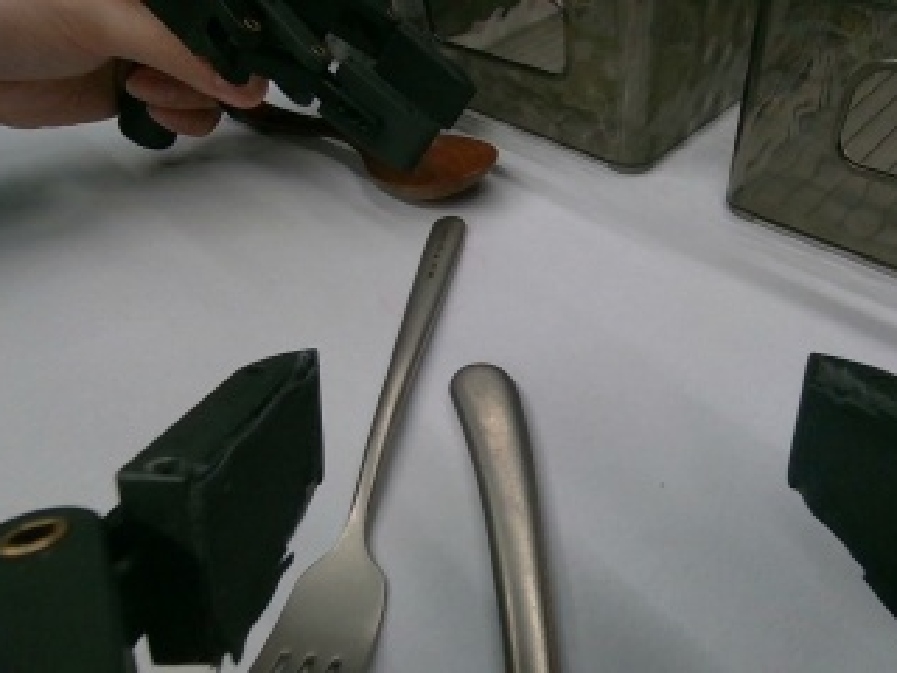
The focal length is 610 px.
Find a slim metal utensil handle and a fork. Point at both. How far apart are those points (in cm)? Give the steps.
Slim metal utensil handle: pixel (486, 396), depth: about 17.1 cm
Fork: pixel (320, 640), depth: about 13.2 cm
Difference in the image plane: about 6.1 cm
Depth difference = 17.1 - 13.2 = 3.9 cm
Distance = sqrt(difference in the image plane^2 + depth difference^2) = sqrt(6.1^2 + 3.9^2) = 7.2 cm
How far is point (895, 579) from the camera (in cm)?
7.3
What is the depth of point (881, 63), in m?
0.161
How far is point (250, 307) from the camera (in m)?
0.215
